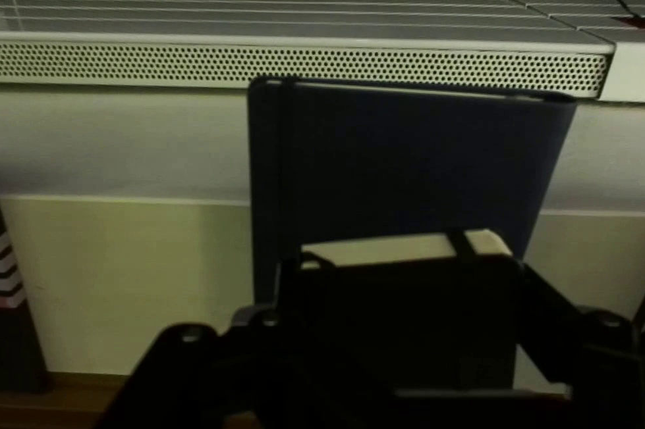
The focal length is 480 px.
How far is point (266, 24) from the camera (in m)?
0.43
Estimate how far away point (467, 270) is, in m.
0.15
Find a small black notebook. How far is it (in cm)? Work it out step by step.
Pixel: (385, 158)
Opposite edges: (251, 190), (545, 190)
Apparent size = 545 − 251 = 294 px
Real size ≈ 13.9 cm
Depth = focal length × real size / apparent size = 480 × 13.9 / 294 = 22.7 cm
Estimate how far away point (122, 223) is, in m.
0.27
